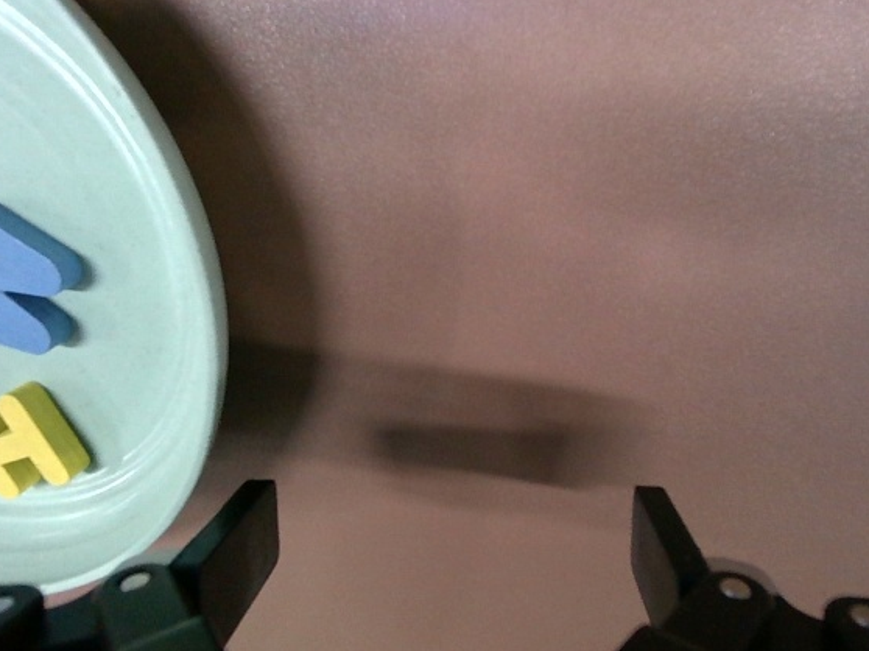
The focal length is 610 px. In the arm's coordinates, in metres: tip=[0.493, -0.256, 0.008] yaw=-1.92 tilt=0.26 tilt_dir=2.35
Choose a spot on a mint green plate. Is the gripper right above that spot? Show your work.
Mint green plate: at (86, 159)
Spot straight below the gripper: (465, 479)
Offset right in the picture: about -0.092 m
Offset up in the picture: about 0.095 m
Picture right, in the arm's axes = (cos(yaw), sin(yaw)) = (cos(-1.92), sin(-1.92)) = (-0.342, -0.940)
Picture up, in the arm's axes = (-sin(yaw), cos(yaw)) = (0.940, -0.342)
Move = offset right * picture right + offset up * picture up = -0.092 * (-0.342, -0.940) + 0.095 * (0.940, -0.342) = (0.121, 0.054) m
New position = tip + move = (0.493, -0.256) + (0.121, 0.054) = (0.614, -0.202) m
Length of the move = sqrt(0.121^2 + 0.054^2) = 0.133 m
Lined up (within 0.02 m)? 0.133 >= 0.02, so no
